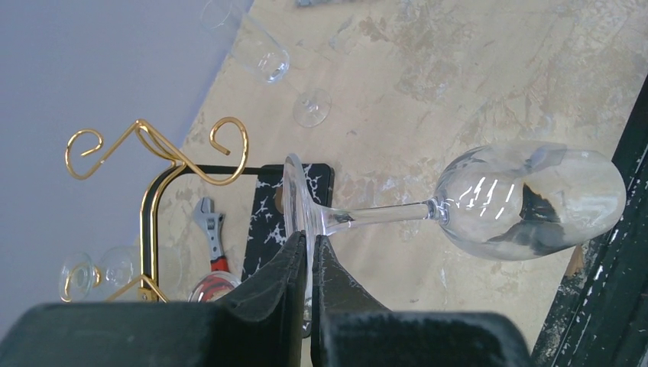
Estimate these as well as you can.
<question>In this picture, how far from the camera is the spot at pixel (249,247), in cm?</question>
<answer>54 cm</answer>
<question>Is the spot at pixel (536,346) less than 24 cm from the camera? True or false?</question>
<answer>false</answer>
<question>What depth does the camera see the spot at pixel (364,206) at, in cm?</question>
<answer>50 cm</answer>
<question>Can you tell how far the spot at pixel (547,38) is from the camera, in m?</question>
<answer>0.45 m</answer>
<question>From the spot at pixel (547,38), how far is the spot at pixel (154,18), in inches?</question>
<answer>25 in</answer>
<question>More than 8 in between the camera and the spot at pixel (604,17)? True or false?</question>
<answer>true</answer>
